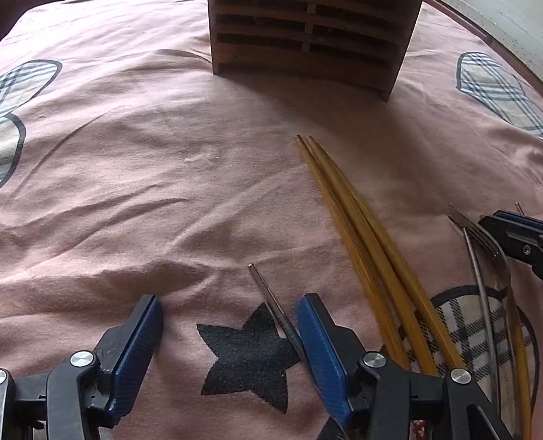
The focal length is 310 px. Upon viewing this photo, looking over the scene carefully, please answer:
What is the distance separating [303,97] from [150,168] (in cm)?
11.7

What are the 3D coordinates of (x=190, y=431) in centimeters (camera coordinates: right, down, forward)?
(-2.7, 7.7, 9.1)

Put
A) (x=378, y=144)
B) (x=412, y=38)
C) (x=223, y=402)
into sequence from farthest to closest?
(x=412, y=38) > (x=378, y=144) > (x=223, y=402)

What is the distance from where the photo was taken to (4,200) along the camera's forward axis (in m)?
0.128

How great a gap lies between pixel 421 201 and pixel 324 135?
7.1 cm

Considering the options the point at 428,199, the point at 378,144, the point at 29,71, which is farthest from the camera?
the point at 29,71

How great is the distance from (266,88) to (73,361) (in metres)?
0.202

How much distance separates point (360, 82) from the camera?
0.216m

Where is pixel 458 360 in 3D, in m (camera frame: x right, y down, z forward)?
(0.088, 0.063, 0.113)

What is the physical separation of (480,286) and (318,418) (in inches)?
4.28

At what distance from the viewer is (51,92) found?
0.188m

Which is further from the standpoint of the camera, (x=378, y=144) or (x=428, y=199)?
(x=378, y=144)

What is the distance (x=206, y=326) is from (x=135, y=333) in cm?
3.2

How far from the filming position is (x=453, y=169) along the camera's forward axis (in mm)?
186

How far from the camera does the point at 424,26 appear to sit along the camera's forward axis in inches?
14.64

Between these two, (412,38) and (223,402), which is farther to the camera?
(412,38)

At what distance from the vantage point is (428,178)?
0.178m

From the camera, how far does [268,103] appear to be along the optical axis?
7.76 inches

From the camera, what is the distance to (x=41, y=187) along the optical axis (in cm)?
13.7

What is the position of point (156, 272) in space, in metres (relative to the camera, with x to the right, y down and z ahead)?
(-0.047, 0.022, 0.122)

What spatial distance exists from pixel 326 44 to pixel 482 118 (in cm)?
17.2

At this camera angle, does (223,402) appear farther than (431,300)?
No

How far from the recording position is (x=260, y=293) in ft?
0.409
